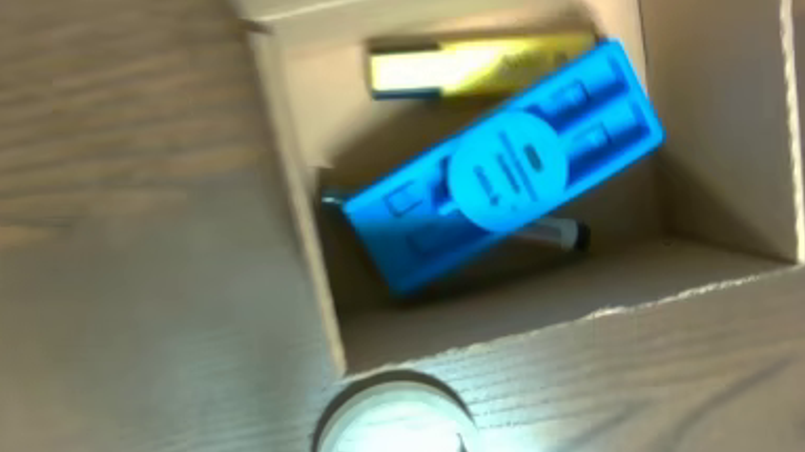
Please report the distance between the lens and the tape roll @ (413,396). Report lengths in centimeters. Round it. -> 36 centimeters.
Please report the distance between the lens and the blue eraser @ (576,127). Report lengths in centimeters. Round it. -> 31 centimeters.
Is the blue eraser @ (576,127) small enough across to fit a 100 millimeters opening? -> Yes.
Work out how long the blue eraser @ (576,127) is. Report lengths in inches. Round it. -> 6 inches.
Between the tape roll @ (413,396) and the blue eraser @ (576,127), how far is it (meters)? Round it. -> 0.16 meters.
